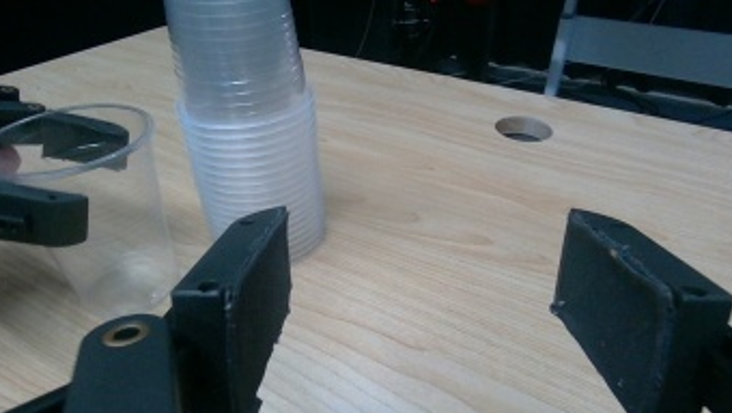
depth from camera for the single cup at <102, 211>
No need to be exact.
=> 0.21 metres.
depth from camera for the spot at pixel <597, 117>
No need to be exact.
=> 0.43 metres.
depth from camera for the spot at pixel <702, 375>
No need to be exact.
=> 0.06 metres.
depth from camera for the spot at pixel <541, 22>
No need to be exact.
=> 2.02 metres.
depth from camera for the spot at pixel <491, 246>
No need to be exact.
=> 0.29 metres.
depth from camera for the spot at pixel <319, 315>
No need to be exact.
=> 0.25 metres.
